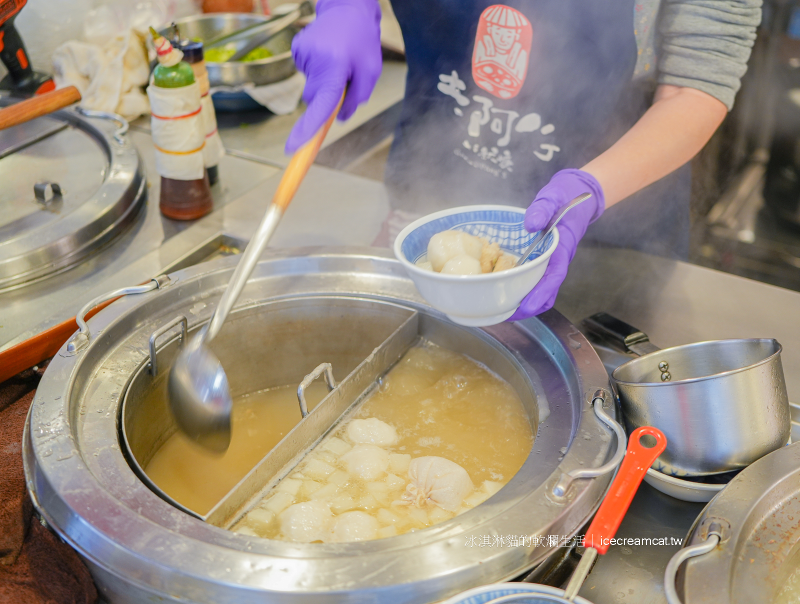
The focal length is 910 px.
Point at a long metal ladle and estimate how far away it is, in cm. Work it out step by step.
Pixel: (196, 360)
Opposite edges: (186, 434), (342, 96)
Apparent size = √((342 − 186)² + (434 − 96)²) = 372 px
Physical size ≈ 32.6 cm
Distance from the camera = focal length × physical size / apparent size = 910 × 32.6 / 372 = 79.7 cm
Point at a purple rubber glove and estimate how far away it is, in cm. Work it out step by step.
Pixel: (566, 232)
Opposite edges: (533, 315), (579, 170)
Apparent size = √((579 − 533)² + (315 − 170)²) = 152 px
Physical size ≈ 14.3 cm
Distance from the camera = focal length × physical size / apparent size = 910 × 14.3 / 152 = 85.6 cm
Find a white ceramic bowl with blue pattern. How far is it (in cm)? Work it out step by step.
Pixel: (476, 287)
Opposite edges: (398, 258), (546, 266)
Apparent size = √((546 − 398)² + (266 − 258)²) = 148 px
Physical size ≈ 12.6 cm
Distance from the camera = focal length × physical size / apparent size = 910 × 12.6 / 148 = 77.5 cm
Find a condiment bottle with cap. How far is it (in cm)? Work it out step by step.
Pixel: (178, 134)
Opposite edges: (163, 37), (189, 219)
Apparent size = √((189 − 163)² + (219 − 37)²) = 184 px
Physical size ≈ 21.0 cm
Distance from the camera = focal length × physical size / apparent size = 910 × 21.0 / 184 = 103.9 cm
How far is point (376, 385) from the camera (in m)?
0.913
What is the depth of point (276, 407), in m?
0.971
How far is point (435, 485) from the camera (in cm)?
79.5
